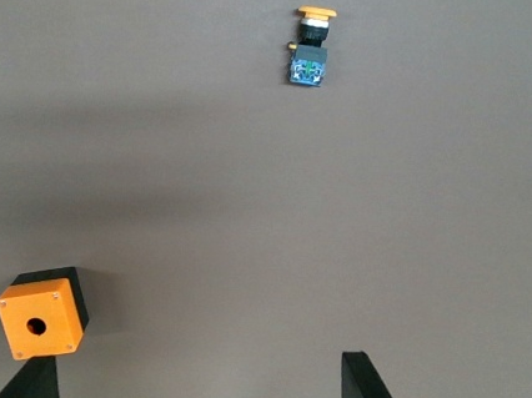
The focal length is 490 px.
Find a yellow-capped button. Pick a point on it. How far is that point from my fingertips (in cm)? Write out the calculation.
Where the fingertips would meet: at (199, 362), depth ≈ 16.4 cm
Yellow-capped button: at (310, 49), depth ≈ 48.9 cm
Ahead = object depth − fingertip depth = 48.9 − 16.4 = 32.5 cm
Right of the fingertips ≈ 9.1 cm
Down from the fingertips ≈ -19.9 cm
Total distance = √(ahead² + right² + down²) = √(32.5² + 9.1² + (-19.9)²) = 39.2 cm
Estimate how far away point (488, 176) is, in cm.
55.9
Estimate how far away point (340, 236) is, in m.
0.575
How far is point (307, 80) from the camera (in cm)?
49.8
